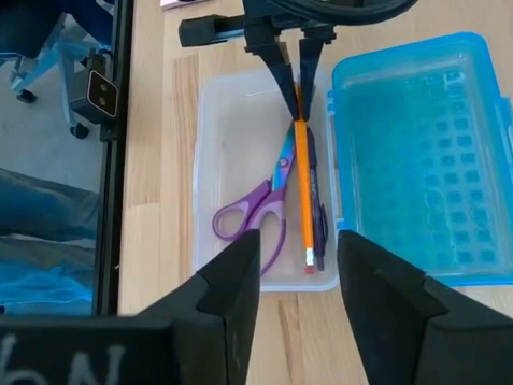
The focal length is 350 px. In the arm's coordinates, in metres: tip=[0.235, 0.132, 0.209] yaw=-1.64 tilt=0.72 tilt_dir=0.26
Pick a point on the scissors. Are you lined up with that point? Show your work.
Scissors: at (261, 202)
Where the gripper would land if lowered vertically: (344, 290)
Offset right in the picture: about -0.074 m
Offset up in the picture: about 0.083 m
Picture right, in the arm's axes = (cos(yaw), sin(yaw)) = (cos(-1.64), sin(-1.64)) = (-0.069, -0.998)
Picture up, in the arm's axes = (-sin(yaw), cos(yaw)) = (0.998, -0.069)
Move = offset right * picture right + offset up * picture up = -0.074 * (-0.069, -0.998) + 0.083 * (0.998, -0.069) = (0.088, 0.068) m
Goal = tip + move = (0.235, 0.132) + (0.088, 0.068) = (0.323, 0.200) m
Length of the move = sqrt(0.088^2 + 0.068^2) = 0.111 m
Lined up (within 0.02 m)? 0.111 >= 0.02, so no
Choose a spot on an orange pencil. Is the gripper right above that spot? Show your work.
Orange pencil: at (300, 124)
Where the gripper would land if lowered vertically: (344, 290)
Offset right in the picture: about -0.028 m
Offset up in the picture: about 0.149 m
Picture right, in the arm's axes = (cos(yaw), sin(yaw)) = (cos(-1.64), sin(-1.64)) = (-0.069, -0.998)
Picture up, in the arm's axes = (-sin(yaw), cos(yaw)) = (0.998, -0.069)
Move = offset right * picture right + offset up * picture up = -0.028 * (-0.069, -0.998) + 0.149 * (0.998, -0.069) = (0.151, 0.018) m
Goal = tip + move = (0.235, 0.132) + (0.151, 0.018) = (0.386, 0.150) m
Length of the move = sqrt(0.151^2 + 0.018^2) = 0.152 m
Lined up (within 0.02 m)? 0.152 >= 0.02, so no
